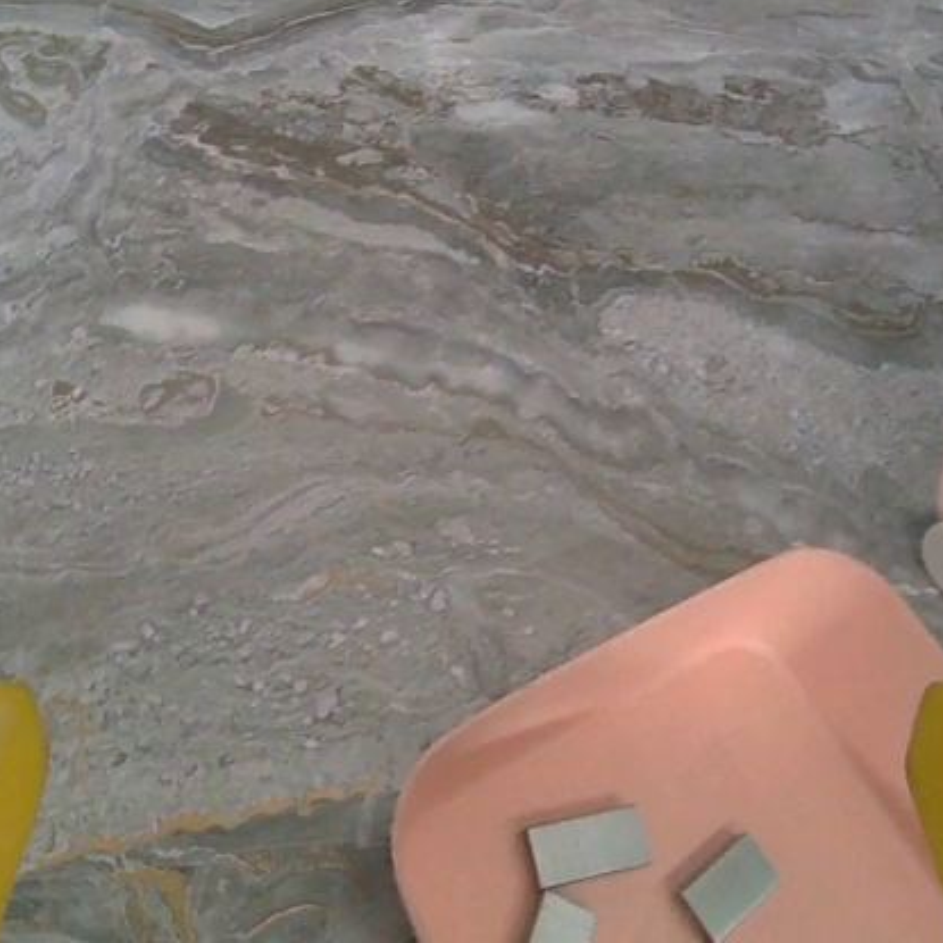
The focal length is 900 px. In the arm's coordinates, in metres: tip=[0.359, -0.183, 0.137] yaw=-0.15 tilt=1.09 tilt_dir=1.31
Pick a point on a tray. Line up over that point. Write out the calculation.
Tray: at (725, 646)
Going straight down, the gripper lands at: (361, 893)
Error right in the picture ≈ 0.091 m
Error up in the picture ≈ 0.059 m
Picture right, in the arm's axes = (cos(yaw), sin(yaw)) = (cos(-0.15), sin(-0.15)) = (0.989, -0.149)
Picture up, in the arm's axes = (-sin(yaw), cos(yaw)) = (0.149, 0.989)
Move = error right * picture right + error up * picture up = 0.091 * (0.989, -0.149) + 0.059 * (0.149, 0.989) = (0.099, 0.045) m
Goal = tip + move = (0.359, -0.183) + (0.099, 0.045) = (0.458, -0.138) m
Length of the move = sqrt(0.099^2 + 0.045^2) = 0.109 m
Lined up already (within 0.02 m)? 0.109 >= 0.02, so no
